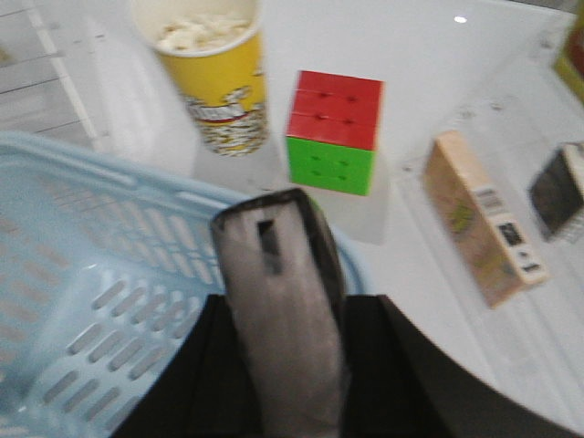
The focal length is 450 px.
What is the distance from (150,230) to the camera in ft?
1.19

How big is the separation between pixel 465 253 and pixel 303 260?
0.39 m

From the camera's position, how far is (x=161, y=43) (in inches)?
15.12

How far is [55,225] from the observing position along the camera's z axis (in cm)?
40.2

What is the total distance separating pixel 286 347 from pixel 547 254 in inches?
18.09

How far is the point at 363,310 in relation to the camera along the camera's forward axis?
107 millimetres

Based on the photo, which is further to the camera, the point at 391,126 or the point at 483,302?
the point at 391,126

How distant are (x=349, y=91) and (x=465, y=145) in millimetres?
124

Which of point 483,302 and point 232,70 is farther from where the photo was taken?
point 483,302

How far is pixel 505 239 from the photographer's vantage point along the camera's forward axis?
38.0 cm

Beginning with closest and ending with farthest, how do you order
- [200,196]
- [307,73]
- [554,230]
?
[200,196] < [554,230] < [307,73]

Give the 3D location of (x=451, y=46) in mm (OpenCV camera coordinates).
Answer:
(215, -215, 600)

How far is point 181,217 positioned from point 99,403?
209 mm

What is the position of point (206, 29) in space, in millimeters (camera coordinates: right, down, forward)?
(-74, -161, 407)

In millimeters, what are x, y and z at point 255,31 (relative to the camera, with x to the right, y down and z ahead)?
(-28, -150, 383)

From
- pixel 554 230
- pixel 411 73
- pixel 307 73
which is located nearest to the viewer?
pixel 554 230

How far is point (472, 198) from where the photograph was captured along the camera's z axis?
402 millimetres

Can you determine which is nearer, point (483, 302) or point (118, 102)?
point (483, 302)

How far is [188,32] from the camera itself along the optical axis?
39.8cm

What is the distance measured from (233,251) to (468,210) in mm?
362

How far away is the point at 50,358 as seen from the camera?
0.42 m

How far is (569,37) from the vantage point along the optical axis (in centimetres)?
35.6

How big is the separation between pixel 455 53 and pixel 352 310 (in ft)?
1.89
